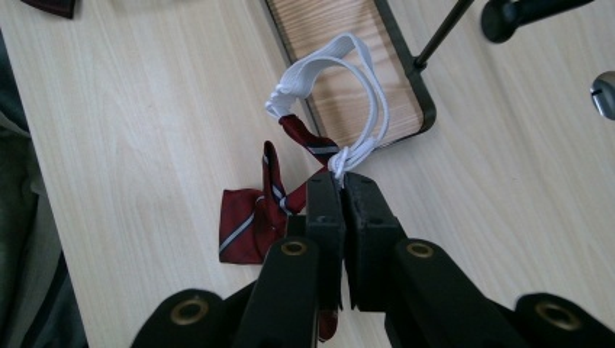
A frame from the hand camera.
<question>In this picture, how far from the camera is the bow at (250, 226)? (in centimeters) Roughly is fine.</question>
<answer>approx. 26 centimeters</answer>
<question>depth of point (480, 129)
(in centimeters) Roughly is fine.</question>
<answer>approx. 29 centimeters</answer>
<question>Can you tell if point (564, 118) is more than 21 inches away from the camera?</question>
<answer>no</answer>
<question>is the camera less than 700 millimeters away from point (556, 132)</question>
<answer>yes</answer>
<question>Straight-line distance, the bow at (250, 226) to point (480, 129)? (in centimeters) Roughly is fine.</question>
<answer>approx. 22 centimeters</answer>
